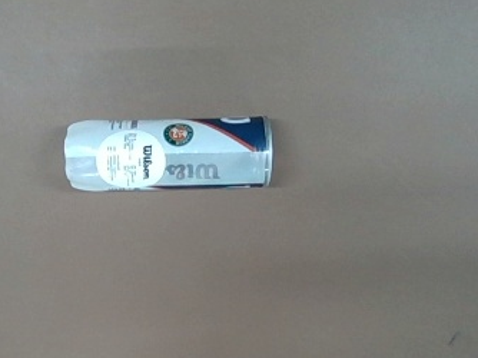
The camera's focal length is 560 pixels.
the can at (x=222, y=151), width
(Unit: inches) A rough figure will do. 3 in
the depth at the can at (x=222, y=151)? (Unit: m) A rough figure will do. 0.54 m
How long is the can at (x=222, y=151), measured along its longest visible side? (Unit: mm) 205 mm
